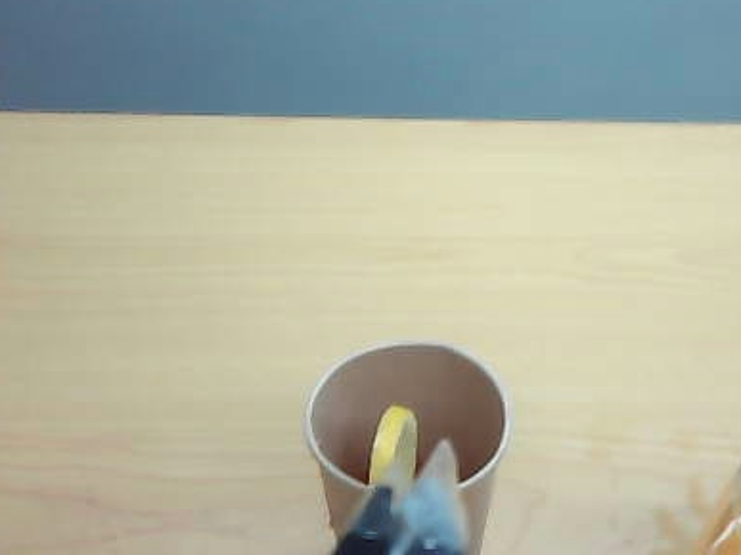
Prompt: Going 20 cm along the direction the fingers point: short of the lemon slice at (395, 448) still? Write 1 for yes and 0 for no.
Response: 0

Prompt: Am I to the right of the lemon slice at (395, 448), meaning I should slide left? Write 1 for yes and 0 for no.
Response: 1

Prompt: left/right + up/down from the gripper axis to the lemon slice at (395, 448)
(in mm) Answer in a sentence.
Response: To center the lemon slice at (395, 448) on the tool axis, the gripper moves 20 mm to the left and 124 mm down.

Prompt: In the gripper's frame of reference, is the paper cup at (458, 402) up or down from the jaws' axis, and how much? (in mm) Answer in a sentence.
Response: The gripper's vertical error to the paper cup at (458, 402), expressed in its own frame, is 168 mm down.

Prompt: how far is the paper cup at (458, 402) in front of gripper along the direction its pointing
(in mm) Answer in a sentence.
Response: Counting only the direction the gripper points, the paper cup at (458, 402) is ahead of the jaw tips by 194 mm.

